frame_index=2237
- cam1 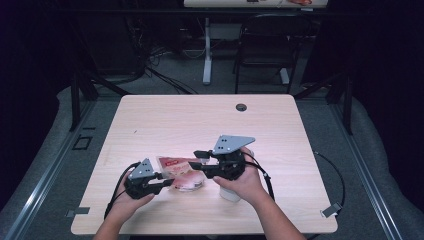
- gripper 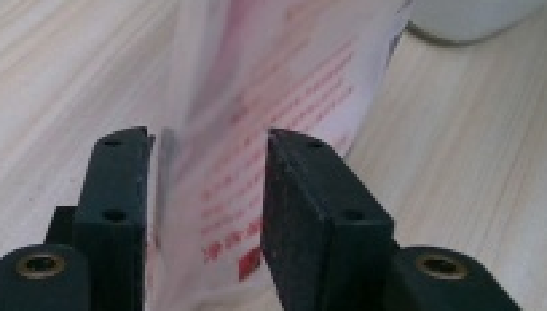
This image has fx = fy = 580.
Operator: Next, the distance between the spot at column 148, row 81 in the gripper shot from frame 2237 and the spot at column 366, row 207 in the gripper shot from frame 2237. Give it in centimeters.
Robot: Approximately 14.3 cm.
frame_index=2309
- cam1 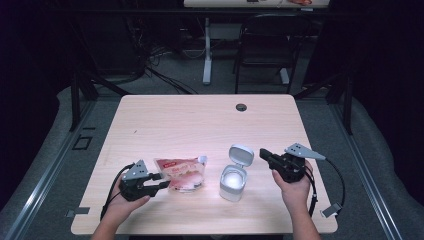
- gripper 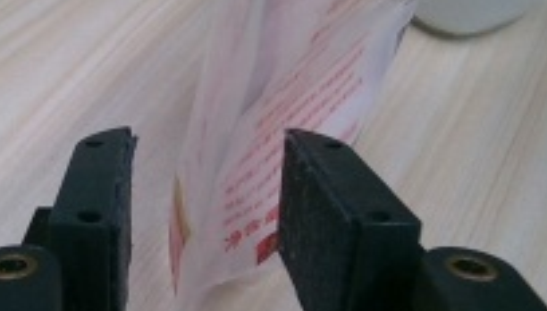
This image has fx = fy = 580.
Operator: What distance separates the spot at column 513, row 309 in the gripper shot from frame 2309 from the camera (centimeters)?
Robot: Approximately 7.2 cm.
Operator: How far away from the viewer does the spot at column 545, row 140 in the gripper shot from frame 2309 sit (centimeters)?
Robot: Roughly 23.3 cm from the viewpoint.
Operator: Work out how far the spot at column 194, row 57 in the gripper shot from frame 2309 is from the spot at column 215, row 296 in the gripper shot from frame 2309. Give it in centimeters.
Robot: 9.8 cm
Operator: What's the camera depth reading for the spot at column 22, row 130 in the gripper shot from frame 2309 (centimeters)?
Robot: Close to 19.0 cm.
